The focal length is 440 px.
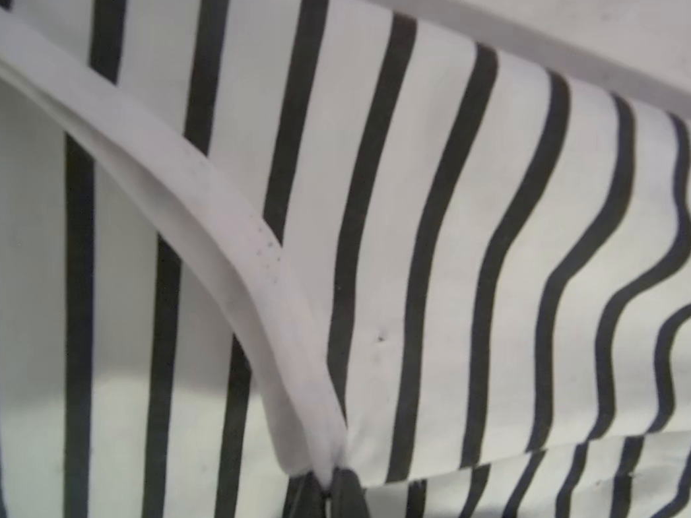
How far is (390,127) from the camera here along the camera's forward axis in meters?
0.097

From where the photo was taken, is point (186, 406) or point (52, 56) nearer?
point (52, 56)

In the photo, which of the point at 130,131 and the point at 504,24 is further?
the point at 504,24

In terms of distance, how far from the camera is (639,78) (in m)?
0.116

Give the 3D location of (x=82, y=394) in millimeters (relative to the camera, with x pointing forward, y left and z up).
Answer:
(98, 58, -28)

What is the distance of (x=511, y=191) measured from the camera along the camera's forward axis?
0.352 feet

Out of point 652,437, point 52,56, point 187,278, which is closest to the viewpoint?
point 52,56

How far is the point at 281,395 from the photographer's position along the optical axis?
0.106 meters

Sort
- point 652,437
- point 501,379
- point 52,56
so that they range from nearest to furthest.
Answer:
point 52,56, point 501,379, point 652,437

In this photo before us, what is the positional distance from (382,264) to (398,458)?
50 mm

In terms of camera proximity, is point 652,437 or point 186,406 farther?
point 652,437

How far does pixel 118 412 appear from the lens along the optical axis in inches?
3.97

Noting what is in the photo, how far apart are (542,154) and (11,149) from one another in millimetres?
111

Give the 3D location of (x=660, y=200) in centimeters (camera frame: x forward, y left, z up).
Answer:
(11.6, -8.1, 1.4)

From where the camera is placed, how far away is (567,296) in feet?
0.400

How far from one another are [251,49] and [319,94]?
0.050 feet

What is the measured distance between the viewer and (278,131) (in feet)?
0.299

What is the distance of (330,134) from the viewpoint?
0.094 meters

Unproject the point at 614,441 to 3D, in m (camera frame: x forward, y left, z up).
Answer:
(0.144, -0.084, -0.053)

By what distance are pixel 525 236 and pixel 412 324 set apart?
3.5 centimetres

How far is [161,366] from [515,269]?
8.9cm

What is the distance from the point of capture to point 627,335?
13.0cm
